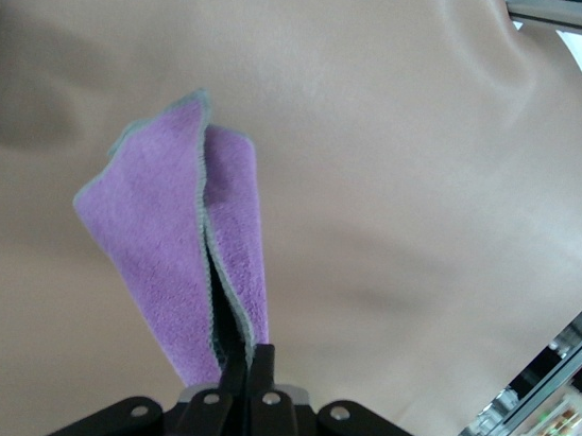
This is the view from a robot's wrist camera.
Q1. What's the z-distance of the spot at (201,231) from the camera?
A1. 16.0 centimeters

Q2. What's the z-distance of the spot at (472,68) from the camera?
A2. 56.6 centimeters

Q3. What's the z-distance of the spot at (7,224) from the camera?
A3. 38.5 centimeters

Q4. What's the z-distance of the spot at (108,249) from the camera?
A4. 19.3 centimeters

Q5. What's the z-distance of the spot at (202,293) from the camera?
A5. 15.7 centimeters

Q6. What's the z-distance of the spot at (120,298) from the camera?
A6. 49.1 centimeters

